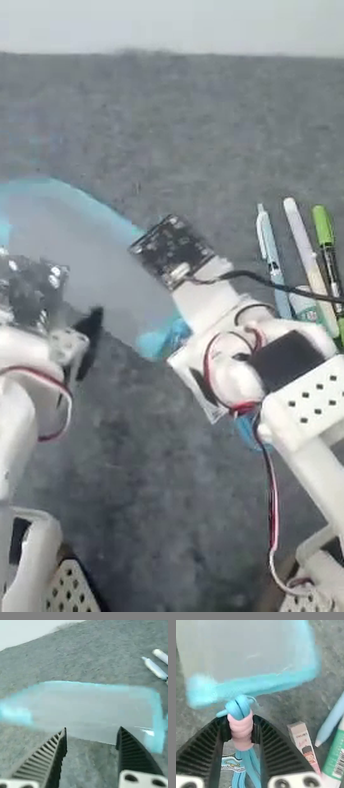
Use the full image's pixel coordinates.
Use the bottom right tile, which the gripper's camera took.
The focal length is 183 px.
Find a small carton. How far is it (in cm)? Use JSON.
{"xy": [303, 747], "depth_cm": 18.4}
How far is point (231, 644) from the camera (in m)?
0.200
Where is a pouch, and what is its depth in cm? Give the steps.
Pixel: (241, 637)
Endpoints: (178, 651), (310, 627)
Size in the image = sqrt((310 - 178)^2 + (651 - 627)^2) = 134 px
Physical size: about 15.2 cm
Distance = focal length * physical size / size in the image = 183 * 15.2 / 134 = 20.8 cm
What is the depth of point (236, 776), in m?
0.182
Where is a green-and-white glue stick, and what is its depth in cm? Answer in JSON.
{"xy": [341, 751], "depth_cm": 18.9}
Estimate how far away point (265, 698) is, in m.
0.205
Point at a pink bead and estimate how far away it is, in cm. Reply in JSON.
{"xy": [241, 735], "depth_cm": 12.5}
